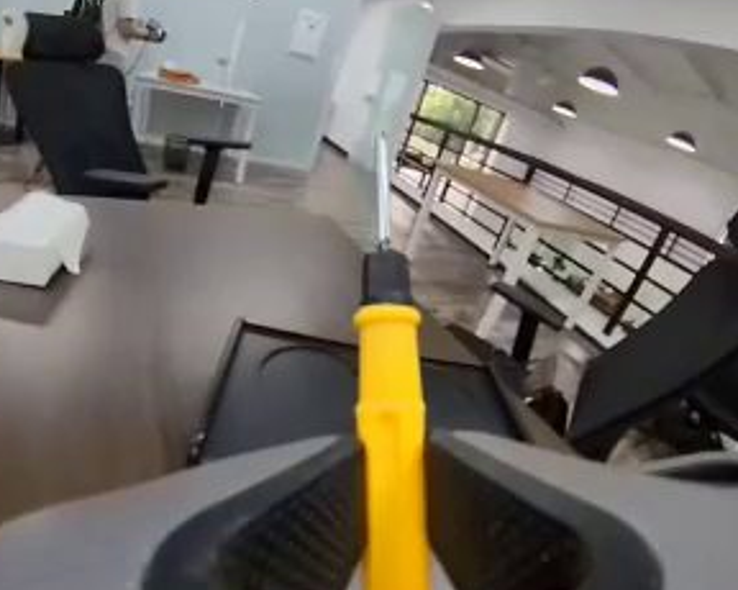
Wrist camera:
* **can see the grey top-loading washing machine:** No.
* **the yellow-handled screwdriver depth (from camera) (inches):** 4.6
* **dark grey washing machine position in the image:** Not in view.
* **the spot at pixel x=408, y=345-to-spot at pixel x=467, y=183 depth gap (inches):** 78.6
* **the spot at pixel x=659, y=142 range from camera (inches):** 134.5
